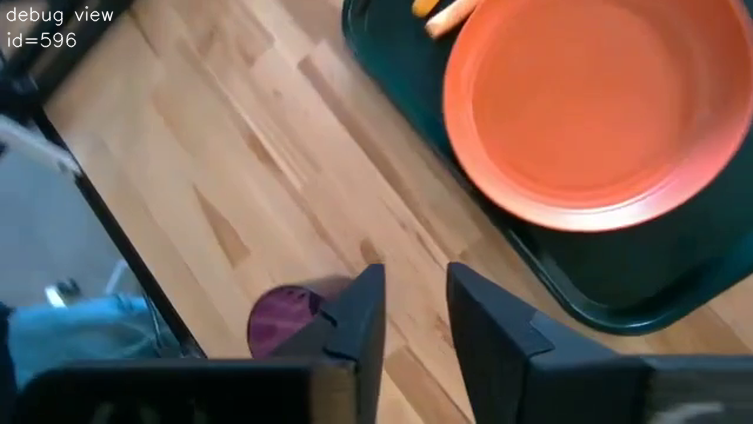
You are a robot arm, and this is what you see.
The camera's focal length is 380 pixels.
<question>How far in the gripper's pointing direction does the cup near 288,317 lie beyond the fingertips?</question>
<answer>16.8 centimetres.</answer>
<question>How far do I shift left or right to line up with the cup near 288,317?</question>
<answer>9.0 centimetres left.</answer>
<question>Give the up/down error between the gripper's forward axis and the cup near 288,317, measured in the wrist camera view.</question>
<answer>13.6 centimetres down.</answer>
